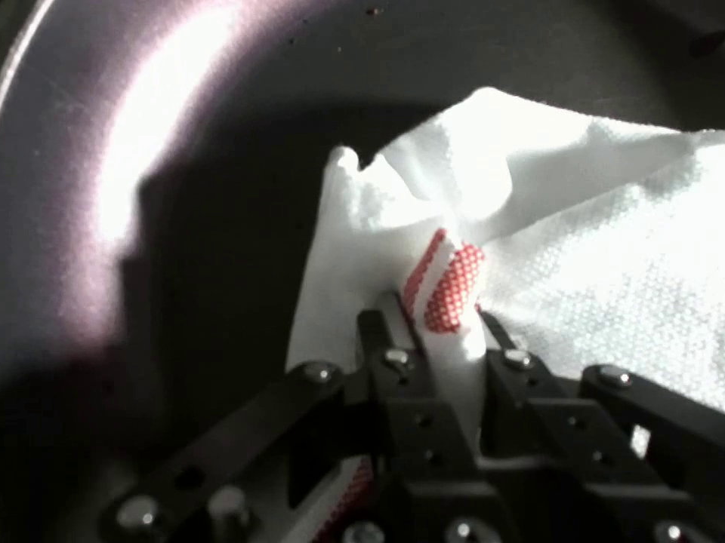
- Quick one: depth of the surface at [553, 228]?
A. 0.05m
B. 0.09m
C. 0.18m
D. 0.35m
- C. 0.18m
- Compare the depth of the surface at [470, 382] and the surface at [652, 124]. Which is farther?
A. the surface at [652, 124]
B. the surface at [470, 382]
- A. the surface at [652, 124]
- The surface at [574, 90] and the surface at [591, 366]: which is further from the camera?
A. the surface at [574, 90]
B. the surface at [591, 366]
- A. the surface at [574, 90]
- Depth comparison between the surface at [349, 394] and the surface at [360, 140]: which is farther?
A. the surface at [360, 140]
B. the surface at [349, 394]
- A. the surface at [360, 140]
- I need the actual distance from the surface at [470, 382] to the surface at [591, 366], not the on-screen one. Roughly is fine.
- 0.03m
